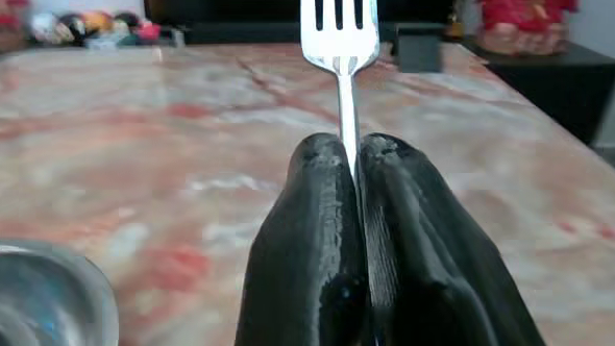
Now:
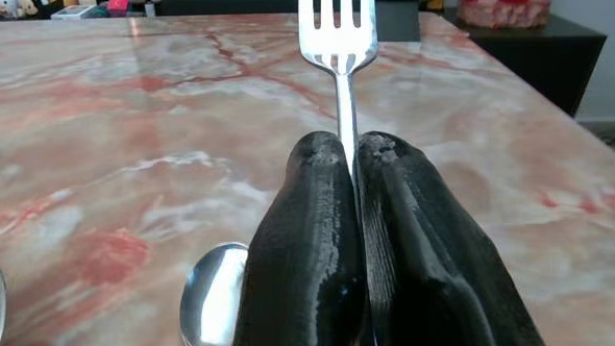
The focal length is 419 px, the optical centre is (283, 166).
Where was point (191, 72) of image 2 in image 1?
[229, 101]
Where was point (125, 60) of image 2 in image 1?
[167, 89]
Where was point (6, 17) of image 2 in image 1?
[46, 44]
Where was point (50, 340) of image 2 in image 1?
[135, 338]
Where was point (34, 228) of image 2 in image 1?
[108, 243]
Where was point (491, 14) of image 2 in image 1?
[510, 41]
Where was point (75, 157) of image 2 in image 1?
[134, 179]
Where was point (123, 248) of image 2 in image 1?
[187, 261]
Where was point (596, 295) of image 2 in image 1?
[614, 313]
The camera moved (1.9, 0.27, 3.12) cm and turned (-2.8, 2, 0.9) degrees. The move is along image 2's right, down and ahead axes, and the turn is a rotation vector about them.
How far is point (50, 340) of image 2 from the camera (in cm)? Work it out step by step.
Match in image 1: (135, 338)
Lens distortion: small
Corrected for the turn = (135, 338) rotated by (2.8, -2, -0.9) degrees = (124, 319)
Shift in x = 124 − 50 = 74 px
Pixels from centre = 124 − 283 = -159 px
Depth = (focal length × move right − pixels from centre × move ahead) / shift = (419 × 1.9 − (-159) × 3.12) / 74 = (796.1 − (-496.08)) / 74 = 1292.18 / 74 = 17.5 cm
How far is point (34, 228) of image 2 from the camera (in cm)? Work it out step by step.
Match in image 1: (108, 243)
Lens distortion: small
Corrected for the turn = (108, 243) rotated by (2.8, -2, -0.9) degrees = (93, 226)
Shift in x = 93 − 34 = 59 px
Pixels from centre = 93 − 283 = -190 px
Depth = (focal length × move right − pixels from centre × move ahead) / shift = (419 × 1.9 − (-190) × 3.12) / 59 = (796.1 − (-592.8)) / 59 = 1388.9 / 59 = 23.5 cm
